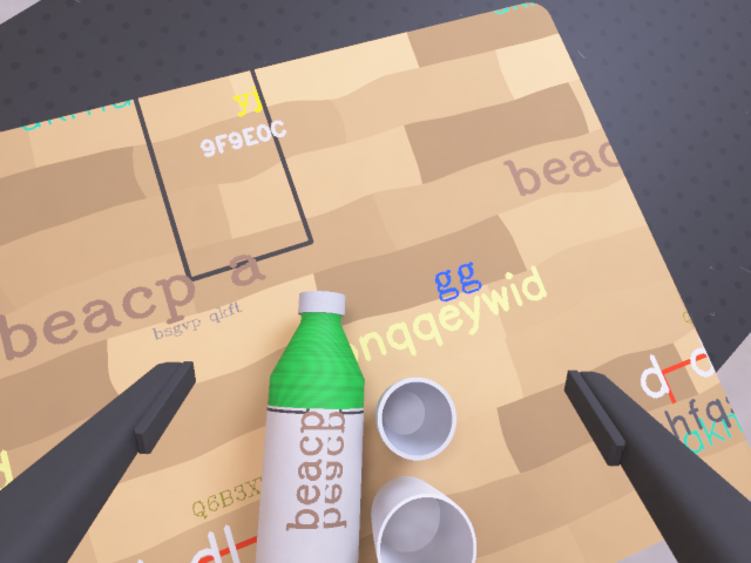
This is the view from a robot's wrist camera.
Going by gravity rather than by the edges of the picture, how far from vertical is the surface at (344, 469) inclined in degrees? about 52 degrees
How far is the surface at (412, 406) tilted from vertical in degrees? about 90 degrees
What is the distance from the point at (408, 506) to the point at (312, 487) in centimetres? about 9 centimetres
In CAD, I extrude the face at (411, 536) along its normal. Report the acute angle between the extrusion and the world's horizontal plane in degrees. about 90 degrees
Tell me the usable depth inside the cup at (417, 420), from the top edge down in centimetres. about 5 centimetres
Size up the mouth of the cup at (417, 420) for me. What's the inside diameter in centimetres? about 4 centimetres
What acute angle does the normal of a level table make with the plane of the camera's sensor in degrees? about 77 degrees
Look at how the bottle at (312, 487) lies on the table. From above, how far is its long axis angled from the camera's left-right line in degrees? about 88 degrees
